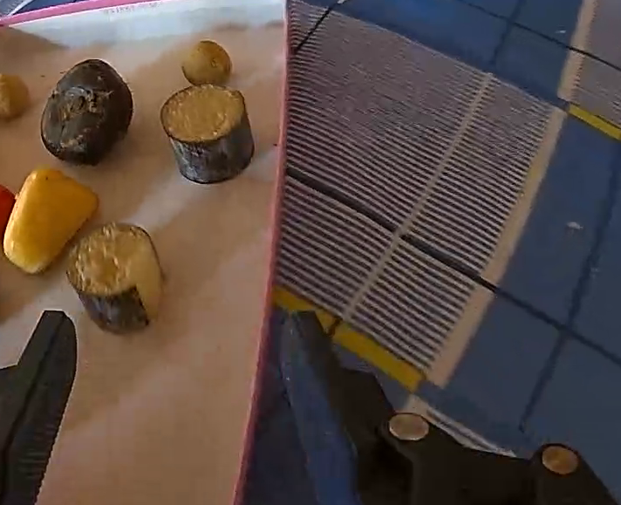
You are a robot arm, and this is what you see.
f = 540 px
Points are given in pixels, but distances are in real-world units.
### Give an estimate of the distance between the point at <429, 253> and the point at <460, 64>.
0.108 metres

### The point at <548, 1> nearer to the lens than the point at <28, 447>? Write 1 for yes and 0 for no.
0

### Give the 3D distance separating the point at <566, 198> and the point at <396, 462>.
0.177 metres

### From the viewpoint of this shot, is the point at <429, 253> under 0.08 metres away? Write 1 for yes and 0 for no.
0

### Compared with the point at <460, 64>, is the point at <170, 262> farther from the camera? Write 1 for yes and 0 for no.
0

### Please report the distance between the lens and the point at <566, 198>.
0.217 metres

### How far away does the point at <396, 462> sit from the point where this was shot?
0.080 metres

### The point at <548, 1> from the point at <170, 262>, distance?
0.265 metres

